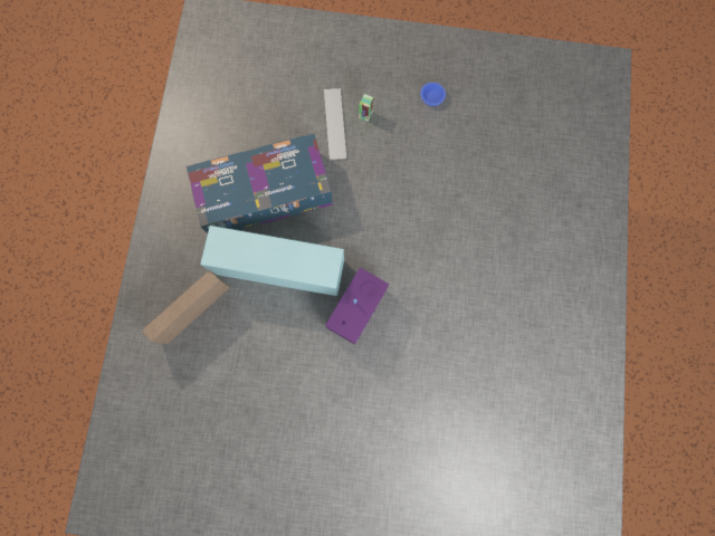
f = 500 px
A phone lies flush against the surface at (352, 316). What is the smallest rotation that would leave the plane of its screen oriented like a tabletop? ~1°
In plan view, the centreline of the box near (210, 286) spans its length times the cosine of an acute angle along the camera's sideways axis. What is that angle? ~44°
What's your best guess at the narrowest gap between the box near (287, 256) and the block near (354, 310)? ~1.4 cm
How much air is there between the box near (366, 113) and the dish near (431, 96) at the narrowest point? ~10.1 cm
